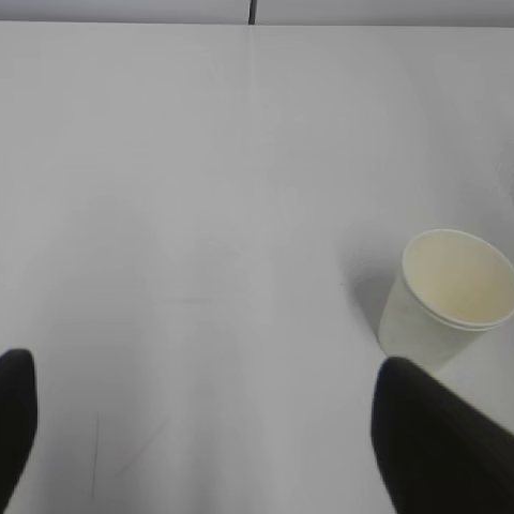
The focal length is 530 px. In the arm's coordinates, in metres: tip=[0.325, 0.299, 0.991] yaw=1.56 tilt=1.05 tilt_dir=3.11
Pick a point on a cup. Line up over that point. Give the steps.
Cup: at (455, 289)
Where the gripper would land: below the image
Error right in the image ≈ 0.186 m
Error up in the image ≈ 0.165 m
Image right, in the arm's axes = (cos(yaw), sin(yaw)) = (cos(1.56), sin(1.56)) = (0.011, 1.000)
Image up, in the arm's axes = (-sin(yaw), cos(yaw)) = (-1.000, 0.011)
Move = error right * image right + error up * image up = 0.186 * (0.011, 1.000) + 0.165 * (-1.000, 0.011) = (-0.163, 0.188) m
Goal = tip + move = (0.325, 0.299) + (-0.163, 0.188) = (0.162, 0.487) m
Distance to move = sqrt((-0.163)^2 + 0.188^2) = 0.249 m
Lined up to begin with (within 0.02 m)? 0.249 >= 0.02, so no
